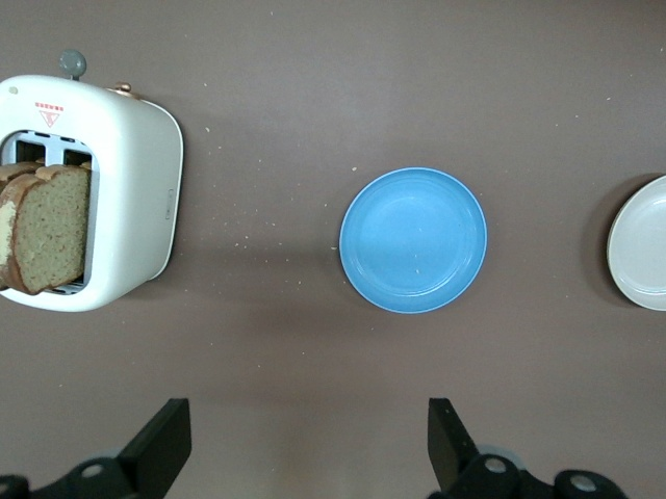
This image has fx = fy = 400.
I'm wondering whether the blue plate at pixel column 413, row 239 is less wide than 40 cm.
Yes
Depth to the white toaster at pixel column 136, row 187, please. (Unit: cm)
40.2
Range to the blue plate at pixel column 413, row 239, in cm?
55.3
